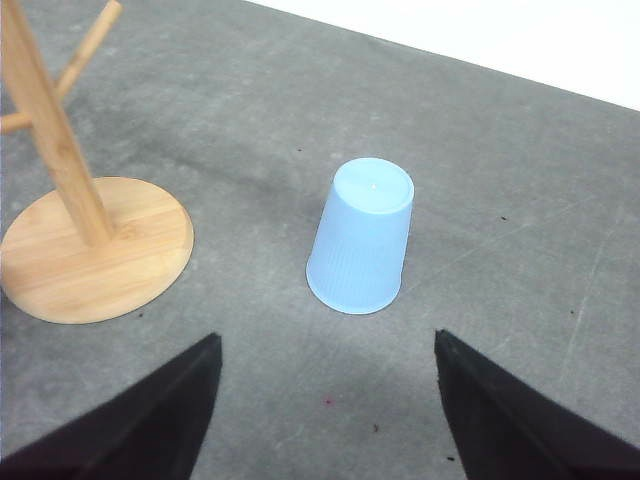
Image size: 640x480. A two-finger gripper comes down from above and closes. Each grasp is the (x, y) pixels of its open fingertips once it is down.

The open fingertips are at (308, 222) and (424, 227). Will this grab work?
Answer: Yes

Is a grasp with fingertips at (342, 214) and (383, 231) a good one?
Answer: No

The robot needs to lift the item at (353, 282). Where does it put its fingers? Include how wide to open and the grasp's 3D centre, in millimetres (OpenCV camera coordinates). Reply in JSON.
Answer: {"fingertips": [[310, 208], [421, 235]], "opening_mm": 84, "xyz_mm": [27, -12, 334]}

